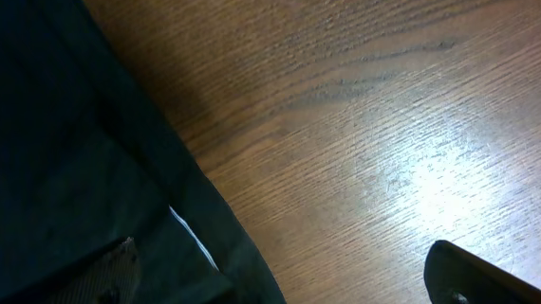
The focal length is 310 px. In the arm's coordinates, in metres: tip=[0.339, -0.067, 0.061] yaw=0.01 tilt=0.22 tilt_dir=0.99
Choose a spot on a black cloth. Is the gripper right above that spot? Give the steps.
Black cloth: at (89, 168)
Where the gripper would land: (265, 174)
Gap right in the image ≈ -0.089 m
Gap up in the image ≈ 0.006 m
Image right, in the arm's axes = (cos(yaw), sin(yaw)) = (cos(0.01), sin(0.01)) = (1.000, 0.010)
Image up, in the arm's axes = (-sin(yaw), cos(yaw)) = (-0.010, 1.000)
Move = gap right · image right + gap up · image up = -0.089 · (1.000, 0.010) + 0.006 · (-0.010, 1.000) = (-0.089, 0.005) m
Goal = tip + move = (0.339, -0.067) + (-0.089, 0.005) = (0.250, -0.062) m
Distance to move = √((-0.089)² + 0.005²) = 0.089 m
Lined up (within 0.02 m)? 0.089 ≥ 0.02, so no
